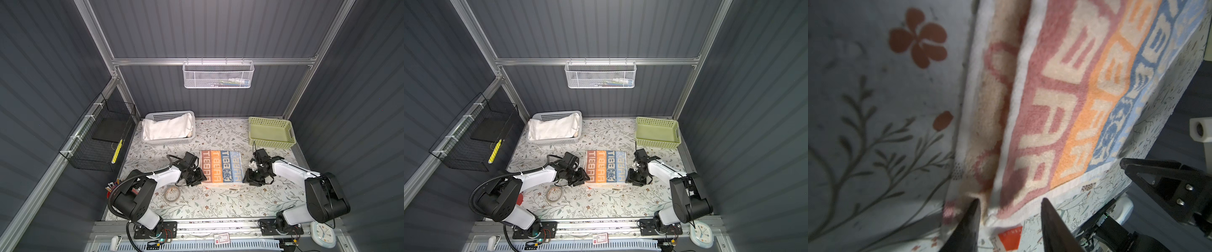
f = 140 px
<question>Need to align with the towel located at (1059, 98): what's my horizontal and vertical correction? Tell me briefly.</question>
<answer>Roughly 3.2 centimetres right and 6.3 centimetres up.</answer>
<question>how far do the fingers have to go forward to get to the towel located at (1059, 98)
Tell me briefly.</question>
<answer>Close to 2.5 centimetres.</answer>
